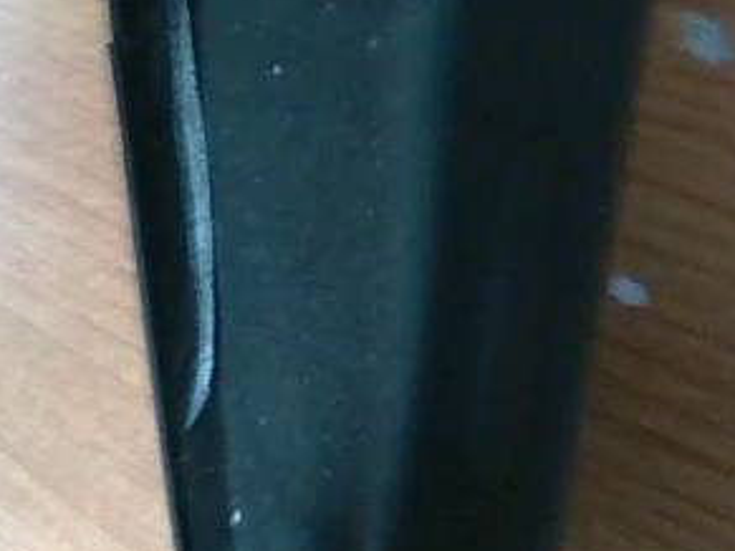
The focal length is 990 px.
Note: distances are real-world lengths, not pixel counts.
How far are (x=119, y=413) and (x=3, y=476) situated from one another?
5.1 cm

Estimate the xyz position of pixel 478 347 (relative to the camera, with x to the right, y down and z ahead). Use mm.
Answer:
(10, 7, 89)

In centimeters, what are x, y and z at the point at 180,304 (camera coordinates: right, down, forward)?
(-2.4, 0.4, 12.5)

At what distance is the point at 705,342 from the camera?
85 millimetres

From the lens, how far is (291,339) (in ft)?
0.360

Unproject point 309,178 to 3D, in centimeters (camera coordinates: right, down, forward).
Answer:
(-0.6, -1.0, 10.0)

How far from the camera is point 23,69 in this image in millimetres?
137

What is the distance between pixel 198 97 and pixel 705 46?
5.8 centimetres

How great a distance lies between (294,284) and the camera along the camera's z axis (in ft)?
0.350

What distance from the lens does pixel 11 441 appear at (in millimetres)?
181

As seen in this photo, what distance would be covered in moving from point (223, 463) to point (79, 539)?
0.062 m

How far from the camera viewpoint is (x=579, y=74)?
0.260 ft

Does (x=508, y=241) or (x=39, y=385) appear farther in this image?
(x=39, y=385)

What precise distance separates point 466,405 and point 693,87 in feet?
0.112

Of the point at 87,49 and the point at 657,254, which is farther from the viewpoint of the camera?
the point at 87,49

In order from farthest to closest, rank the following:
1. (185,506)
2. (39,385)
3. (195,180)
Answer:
(39,385), (185,506), (195,180)

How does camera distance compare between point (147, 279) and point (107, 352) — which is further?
point (107, 352)

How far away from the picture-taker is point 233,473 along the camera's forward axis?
12.8 centimetres

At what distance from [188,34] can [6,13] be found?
0.130 feet

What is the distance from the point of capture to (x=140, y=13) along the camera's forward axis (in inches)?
4.47

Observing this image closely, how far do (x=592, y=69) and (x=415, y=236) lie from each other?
0.021 meters

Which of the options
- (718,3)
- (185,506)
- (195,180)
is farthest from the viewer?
(185,506)

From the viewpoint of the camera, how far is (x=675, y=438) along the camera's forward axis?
0.090m
